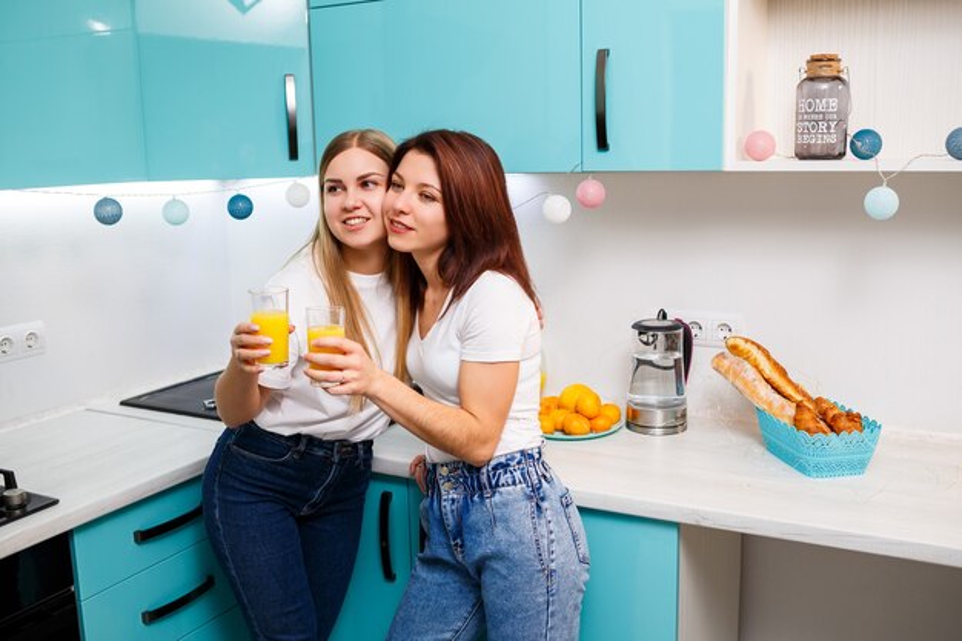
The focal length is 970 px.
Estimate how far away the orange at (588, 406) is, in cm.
220.5
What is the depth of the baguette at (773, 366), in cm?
206.2
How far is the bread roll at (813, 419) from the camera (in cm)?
192.9
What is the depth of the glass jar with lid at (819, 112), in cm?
192.0
